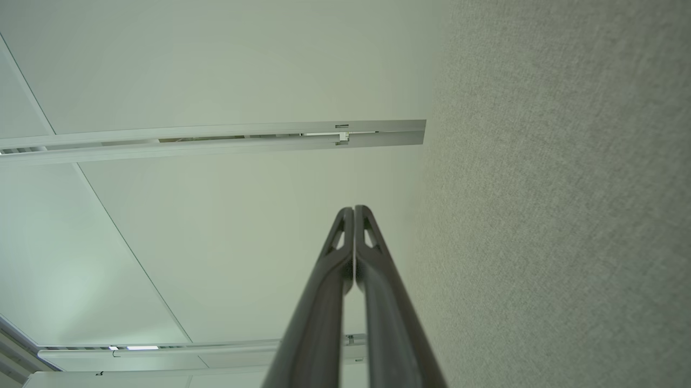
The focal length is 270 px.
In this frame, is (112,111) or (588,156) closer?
(588,156)

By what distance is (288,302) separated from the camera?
1.097m

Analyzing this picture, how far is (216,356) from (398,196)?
3.798ft

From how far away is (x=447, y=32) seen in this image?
0.302m

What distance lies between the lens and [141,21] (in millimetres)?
557

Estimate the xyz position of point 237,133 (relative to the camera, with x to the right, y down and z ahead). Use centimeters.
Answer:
(-28.1, -15.5, 69.8)

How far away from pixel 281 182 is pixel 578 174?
72.2 centimetres

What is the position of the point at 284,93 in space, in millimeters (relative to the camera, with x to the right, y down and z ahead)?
(-149, -246, 656)

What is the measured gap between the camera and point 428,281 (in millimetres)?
383

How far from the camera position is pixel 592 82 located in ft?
0.424

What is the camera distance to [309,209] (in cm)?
85.3

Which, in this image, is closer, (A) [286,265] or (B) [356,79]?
(B) [356,79]

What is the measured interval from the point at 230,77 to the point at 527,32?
62.7cm

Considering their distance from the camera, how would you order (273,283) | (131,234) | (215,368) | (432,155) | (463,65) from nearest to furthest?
(463,65)
(432,155)
(131,234)
(273,283)
(215,368)

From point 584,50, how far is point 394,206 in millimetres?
744

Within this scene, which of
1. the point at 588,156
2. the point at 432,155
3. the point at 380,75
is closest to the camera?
the point at 588,156

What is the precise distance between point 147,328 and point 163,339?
0.100 m

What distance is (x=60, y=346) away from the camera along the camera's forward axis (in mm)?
1174

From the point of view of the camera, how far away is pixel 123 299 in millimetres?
1001

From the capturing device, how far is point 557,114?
151 millimetres

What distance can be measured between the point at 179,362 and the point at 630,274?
1673 millimetres

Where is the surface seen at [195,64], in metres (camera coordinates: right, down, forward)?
(-0.346, -0.298, 0.610)

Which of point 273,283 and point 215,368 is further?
point 215,368
